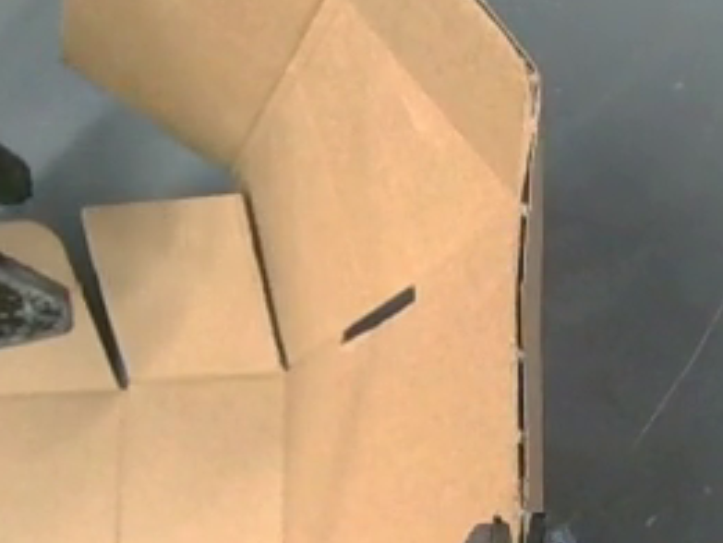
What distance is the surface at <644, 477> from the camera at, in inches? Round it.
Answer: 12in
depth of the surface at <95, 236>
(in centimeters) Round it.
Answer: 36cm
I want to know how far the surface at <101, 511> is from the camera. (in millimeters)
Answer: 364mm
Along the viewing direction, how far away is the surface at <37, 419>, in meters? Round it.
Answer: 0.38m
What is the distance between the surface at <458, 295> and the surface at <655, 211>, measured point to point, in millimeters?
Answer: 139mm
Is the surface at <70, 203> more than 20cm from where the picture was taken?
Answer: yes
